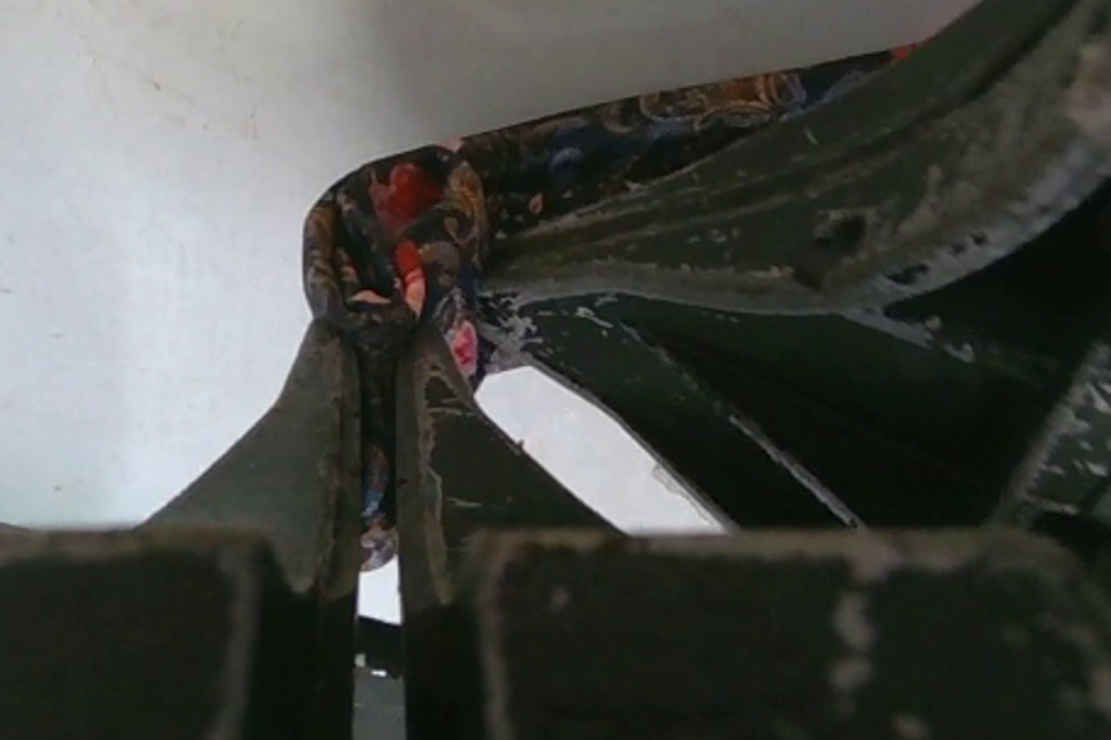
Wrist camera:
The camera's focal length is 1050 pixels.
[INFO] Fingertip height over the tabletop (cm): 5.3
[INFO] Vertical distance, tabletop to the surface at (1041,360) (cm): 8.3
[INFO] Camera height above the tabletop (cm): 16.5
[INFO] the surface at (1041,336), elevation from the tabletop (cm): 8.3
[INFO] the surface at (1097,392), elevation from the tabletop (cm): 9.7
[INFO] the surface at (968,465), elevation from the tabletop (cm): 7.6
